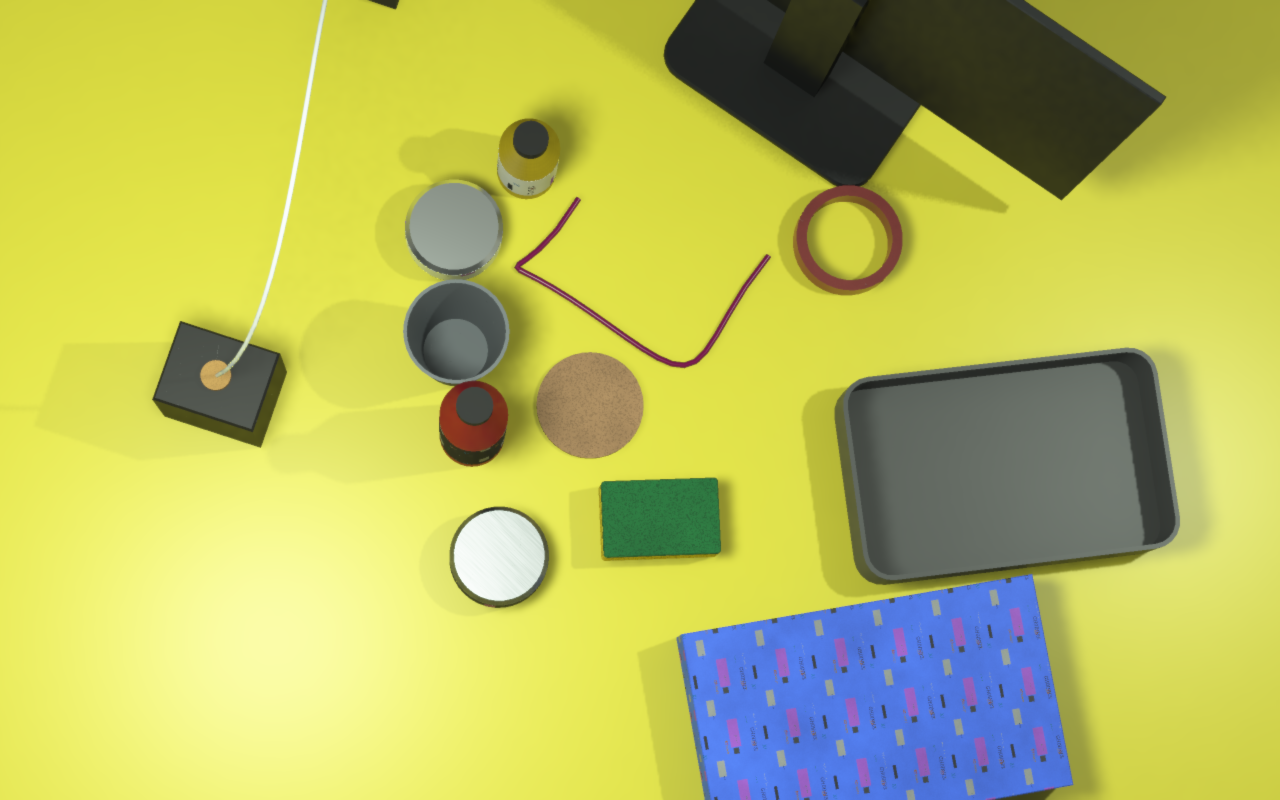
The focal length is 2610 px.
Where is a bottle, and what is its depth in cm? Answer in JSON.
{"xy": [528, 158], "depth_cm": 220.9}
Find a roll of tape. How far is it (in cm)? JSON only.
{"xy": [863, 200], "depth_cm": 231.5}
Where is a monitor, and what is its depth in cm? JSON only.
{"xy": [903, 68], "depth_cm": 221.3}
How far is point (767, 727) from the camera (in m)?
2.205
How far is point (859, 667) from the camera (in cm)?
221.8
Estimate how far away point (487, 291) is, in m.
2.194
